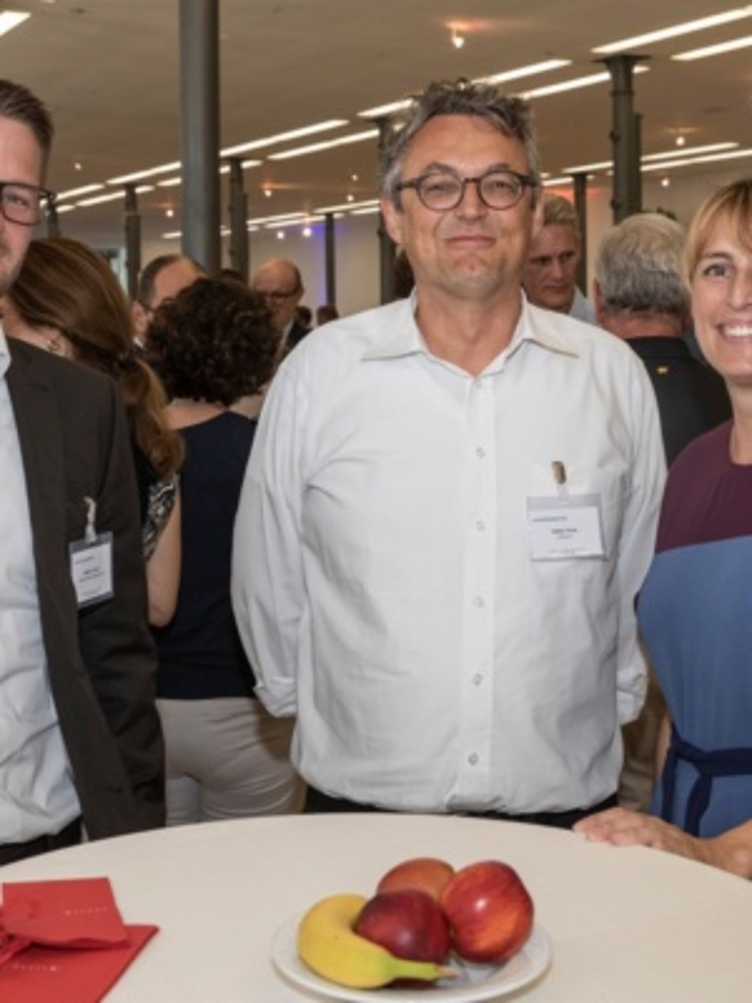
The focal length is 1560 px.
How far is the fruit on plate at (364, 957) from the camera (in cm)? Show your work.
Opposite edges: (328, 896), (432, 982)
True size: about 12.2 cm
Size in pixels = sqrt((432 - 328)^2 + (982 - 896)^2) = 135 px
Distance = focal length * true size / size in pixels = 1560 * 12.2 / 135 = 141.0 cm
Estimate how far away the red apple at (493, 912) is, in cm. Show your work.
Opposite edges: (488, 860), (488, 963)
True size: about 9.7 cm
Size in pixels = 963 - 860 = 103 px
Distance = focal length * true size / size in pixels = 1560 * 9.7 / 103 = 146.9 cm
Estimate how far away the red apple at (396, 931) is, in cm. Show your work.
Opposite edges: (353, 927), (448, 927)
True size: about 8.7 cm
Size in pixels = 448 - 353 = 95 px
Distance = focal length * true size / size in pixels = 1560 * 8.7 / 95 = 142.9 cm
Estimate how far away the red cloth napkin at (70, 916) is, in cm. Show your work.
Opposite edges: (0, 916), (119, 911)
True size: about 12.6 cm
Size in pixels = sqrt((119 - 0)^2 + (916 - 911)^2) = 119 px
Distance = focal length * true size / size in pixels = 1560 * 12.6 / 119 = 165.2 cm
